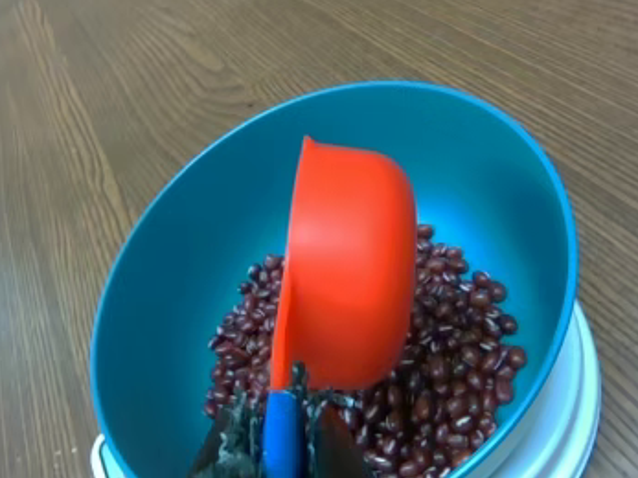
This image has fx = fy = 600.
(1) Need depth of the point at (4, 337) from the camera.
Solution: 39.4 cm
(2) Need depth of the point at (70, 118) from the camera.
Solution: 53.8 cm
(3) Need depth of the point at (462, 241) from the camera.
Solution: 24.8 cm
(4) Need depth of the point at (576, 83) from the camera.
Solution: 33.6 cm
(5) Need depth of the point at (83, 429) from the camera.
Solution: 32.4 cm
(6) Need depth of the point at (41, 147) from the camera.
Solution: 52.6 cm
